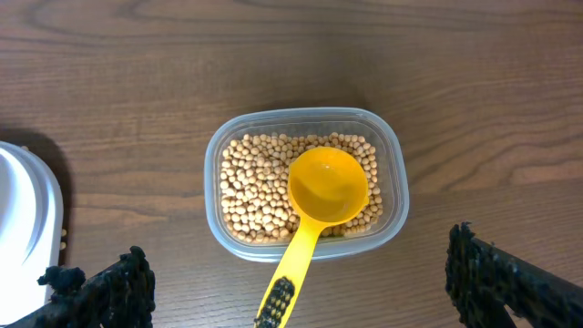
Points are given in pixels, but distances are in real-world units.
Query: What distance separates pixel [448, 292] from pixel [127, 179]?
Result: Approx. 30.1 centimetres
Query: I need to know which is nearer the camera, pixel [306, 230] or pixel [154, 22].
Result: Pixel [306, 230]
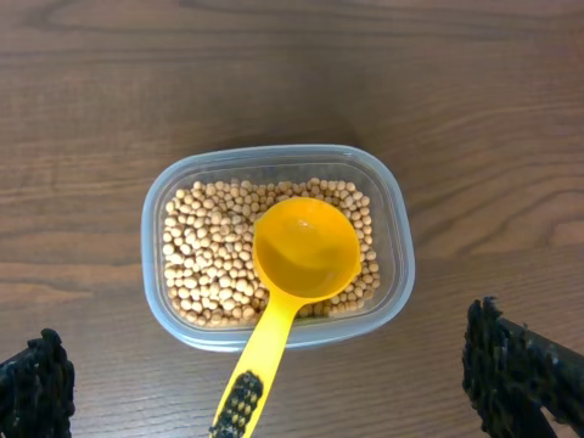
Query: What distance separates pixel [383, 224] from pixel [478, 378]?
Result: Approx. 18.1 centimetres
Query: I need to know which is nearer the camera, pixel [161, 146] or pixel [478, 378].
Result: Pixel [478, 378]
